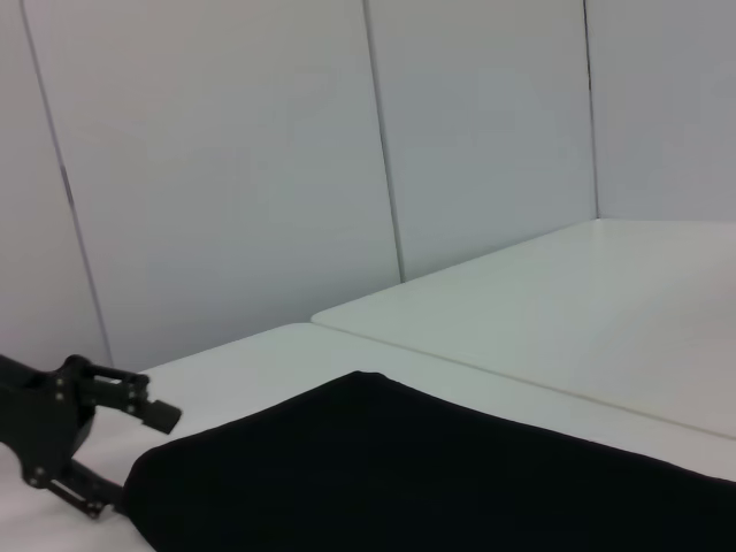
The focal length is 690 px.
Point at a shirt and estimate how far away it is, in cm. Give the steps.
Location: (437, 483)
Edge pixels: (136, 461), (664, 461)
Size in the image = 664 - 136 = 528 px
True size ≈ 36.2 cm
Distance from the camera = focal length × true size / size in the image = 690 × 36.2 / 528 = 47.3 cm
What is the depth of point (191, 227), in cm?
84.9
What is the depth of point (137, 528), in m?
0.43
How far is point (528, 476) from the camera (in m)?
0.43
